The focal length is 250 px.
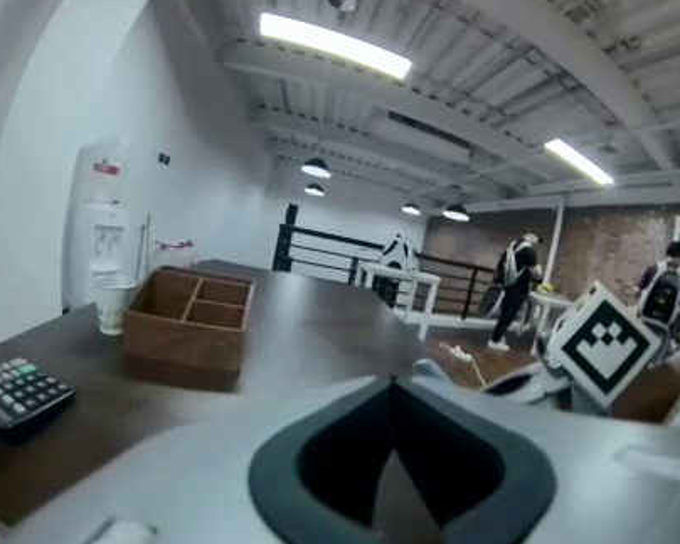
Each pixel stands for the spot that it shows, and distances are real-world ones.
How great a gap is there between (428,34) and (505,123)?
1.751 m

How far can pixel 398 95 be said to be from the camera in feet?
8.656

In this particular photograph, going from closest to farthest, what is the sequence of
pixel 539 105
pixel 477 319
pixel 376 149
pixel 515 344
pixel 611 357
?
pixel 611 357
pixel 539 105
pixel 515 344
pixel 477 319
pixel 376 149

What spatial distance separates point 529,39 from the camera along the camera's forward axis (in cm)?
101.3

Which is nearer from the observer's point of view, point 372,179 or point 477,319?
point 477,319

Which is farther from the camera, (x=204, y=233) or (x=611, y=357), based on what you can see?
(x=204, y=233)

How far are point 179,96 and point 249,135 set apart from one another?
239.4 centimetres

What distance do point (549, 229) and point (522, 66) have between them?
3.039m

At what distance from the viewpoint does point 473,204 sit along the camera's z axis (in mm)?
4726

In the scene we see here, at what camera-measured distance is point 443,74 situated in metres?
2.172

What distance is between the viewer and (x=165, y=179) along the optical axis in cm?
239.9

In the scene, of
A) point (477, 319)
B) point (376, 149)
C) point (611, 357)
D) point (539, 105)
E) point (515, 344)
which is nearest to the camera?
point (611, 357)

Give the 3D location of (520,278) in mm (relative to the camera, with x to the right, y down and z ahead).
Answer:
(2254, 108, 2687)

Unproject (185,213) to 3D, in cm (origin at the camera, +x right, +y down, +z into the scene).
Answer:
(-195.0, -70.9, 300.8)

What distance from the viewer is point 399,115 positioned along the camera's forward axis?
3.131m

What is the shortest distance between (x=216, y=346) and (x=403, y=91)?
132.37 inches

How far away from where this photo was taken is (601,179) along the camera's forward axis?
194.8 cm

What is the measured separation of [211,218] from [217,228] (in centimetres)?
35.1

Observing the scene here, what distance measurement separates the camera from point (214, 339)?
14.72 inches

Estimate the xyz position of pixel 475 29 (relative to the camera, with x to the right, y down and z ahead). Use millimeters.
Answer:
(1044, -2065, 1412)

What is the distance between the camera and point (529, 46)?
131.4 cm

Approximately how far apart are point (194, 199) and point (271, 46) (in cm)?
209.6

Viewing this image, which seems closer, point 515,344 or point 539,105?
point 539,105
